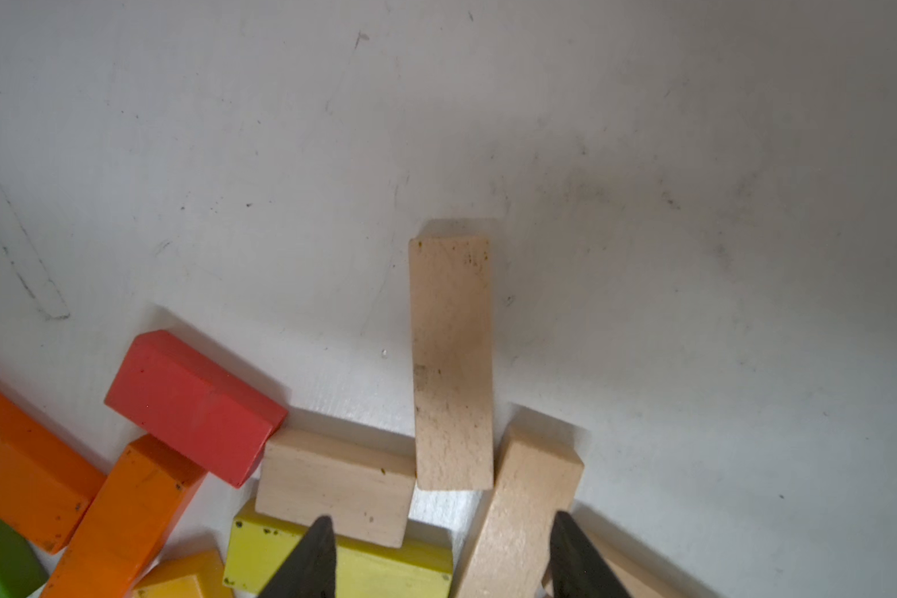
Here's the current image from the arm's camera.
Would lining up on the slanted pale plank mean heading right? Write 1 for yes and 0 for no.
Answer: 1
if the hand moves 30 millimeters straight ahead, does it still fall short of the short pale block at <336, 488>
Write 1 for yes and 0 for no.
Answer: 1
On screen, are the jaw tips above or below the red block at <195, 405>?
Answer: Below.
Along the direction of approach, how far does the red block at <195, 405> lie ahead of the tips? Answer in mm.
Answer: 55 millimeters.
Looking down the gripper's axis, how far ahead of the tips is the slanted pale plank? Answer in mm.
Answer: 42 millimeters.
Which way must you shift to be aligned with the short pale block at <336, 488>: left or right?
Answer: Left.
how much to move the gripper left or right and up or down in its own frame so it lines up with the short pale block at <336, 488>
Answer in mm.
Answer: 38 millimeters to the left, 37 millimeters down.
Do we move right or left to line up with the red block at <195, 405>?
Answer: Left.
